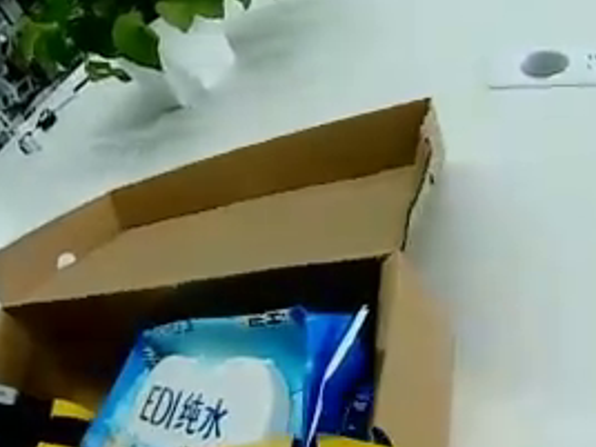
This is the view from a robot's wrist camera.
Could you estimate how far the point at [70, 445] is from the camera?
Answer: about 214 mm
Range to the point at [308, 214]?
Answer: about 267 mm
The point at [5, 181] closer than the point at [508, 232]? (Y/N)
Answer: N
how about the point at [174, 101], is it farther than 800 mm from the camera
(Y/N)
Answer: N
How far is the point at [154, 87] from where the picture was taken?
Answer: about 613 mm
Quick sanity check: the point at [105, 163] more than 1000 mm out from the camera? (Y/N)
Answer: N
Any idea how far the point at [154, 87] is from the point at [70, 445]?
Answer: about 511 mm
